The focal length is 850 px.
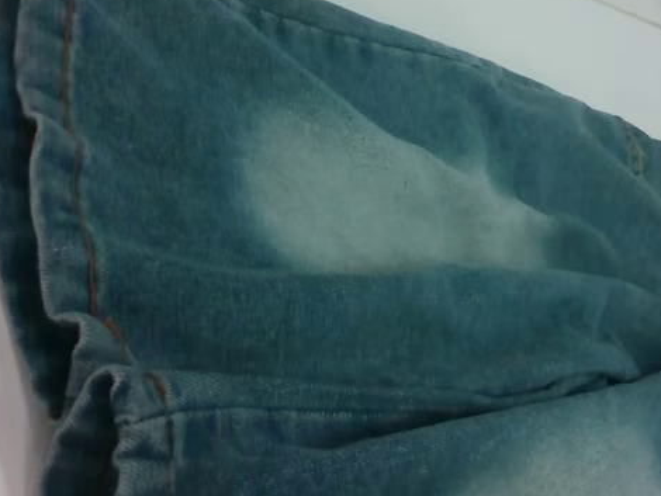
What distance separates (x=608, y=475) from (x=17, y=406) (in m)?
0.227

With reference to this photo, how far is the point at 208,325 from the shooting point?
0.820ft

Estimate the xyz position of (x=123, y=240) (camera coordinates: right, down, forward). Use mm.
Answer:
(-59, -2, 246)

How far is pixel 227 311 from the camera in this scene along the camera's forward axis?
10.00 inches

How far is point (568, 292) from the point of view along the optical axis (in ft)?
1.202

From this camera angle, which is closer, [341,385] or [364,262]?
[341,385]

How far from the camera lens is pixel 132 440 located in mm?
210

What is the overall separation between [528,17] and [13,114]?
0.396 meters

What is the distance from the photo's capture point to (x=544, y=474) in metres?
0.310

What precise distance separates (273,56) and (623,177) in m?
0.242

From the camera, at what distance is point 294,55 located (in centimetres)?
35.1

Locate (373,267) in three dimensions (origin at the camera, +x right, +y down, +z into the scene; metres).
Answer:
(0.016, 0.008, 0.326)

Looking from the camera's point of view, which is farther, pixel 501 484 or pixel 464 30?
pixel 464 30

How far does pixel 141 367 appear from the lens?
0.729 feet

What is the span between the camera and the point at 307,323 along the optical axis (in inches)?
10.70

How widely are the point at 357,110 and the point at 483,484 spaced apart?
0.538 ft
